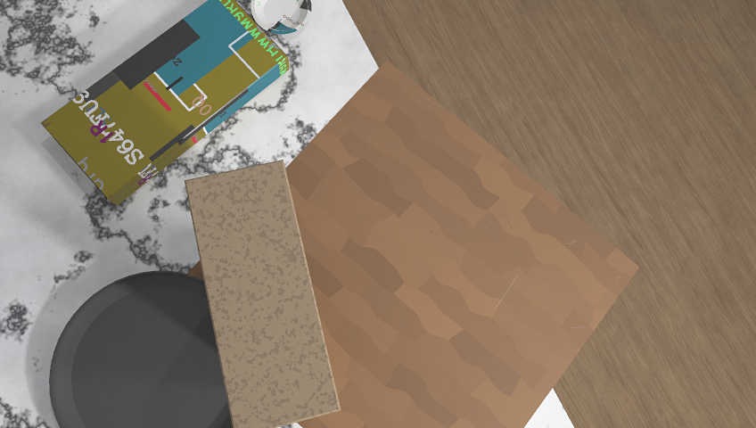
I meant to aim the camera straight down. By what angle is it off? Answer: 13°
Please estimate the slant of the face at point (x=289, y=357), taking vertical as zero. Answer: 90°
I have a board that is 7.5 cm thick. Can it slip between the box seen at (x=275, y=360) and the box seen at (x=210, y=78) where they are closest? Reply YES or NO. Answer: YES
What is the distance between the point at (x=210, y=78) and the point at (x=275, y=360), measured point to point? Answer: 32.9 cm
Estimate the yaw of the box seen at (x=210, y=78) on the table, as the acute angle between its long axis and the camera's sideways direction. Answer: 43°
